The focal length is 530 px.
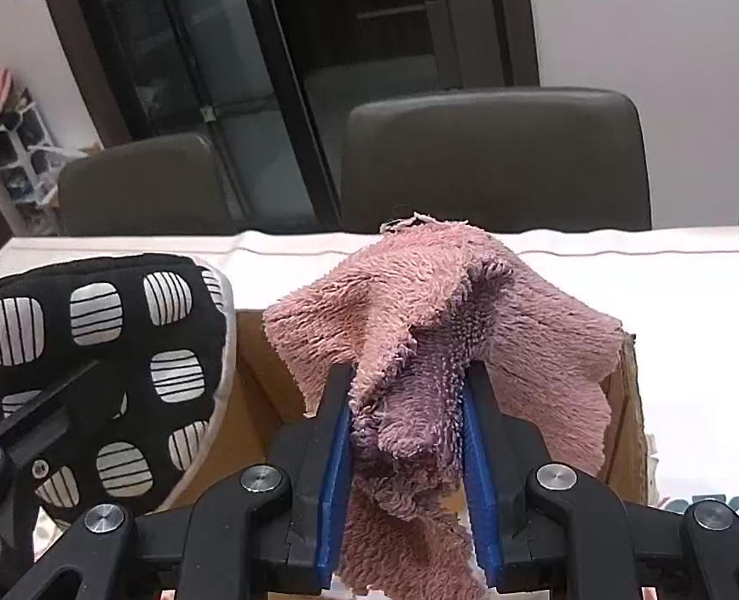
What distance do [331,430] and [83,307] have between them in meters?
0.08

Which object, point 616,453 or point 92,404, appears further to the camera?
point 616,453

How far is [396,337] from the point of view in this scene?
0.357 ft

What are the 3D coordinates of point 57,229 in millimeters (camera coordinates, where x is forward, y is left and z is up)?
(1829, 1256, 245)

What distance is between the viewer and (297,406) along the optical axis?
1.162 ft

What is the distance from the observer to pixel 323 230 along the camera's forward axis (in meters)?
1.88

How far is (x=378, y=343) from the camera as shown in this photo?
0.11 metres

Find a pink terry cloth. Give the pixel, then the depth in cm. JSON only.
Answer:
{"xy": [441, 344], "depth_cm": 10.8}

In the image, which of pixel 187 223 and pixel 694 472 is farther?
pixel 187 223

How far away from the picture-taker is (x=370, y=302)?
0.12 meters

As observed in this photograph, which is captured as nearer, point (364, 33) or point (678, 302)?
point (678, 302)

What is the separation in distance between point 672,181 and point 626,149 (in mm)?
928

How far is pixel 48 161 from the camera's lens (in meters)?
1.73

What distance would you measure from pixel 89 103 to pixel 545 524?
204.5 centimetres

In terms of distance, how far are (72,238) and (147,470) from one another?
0.81m

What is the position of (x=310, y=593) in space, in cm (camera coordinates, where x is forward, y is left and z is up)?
(7.2, 1.0, -4.5)

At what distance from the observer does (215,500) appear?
77mm

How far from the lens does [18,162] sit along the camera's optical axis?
1.67 metres
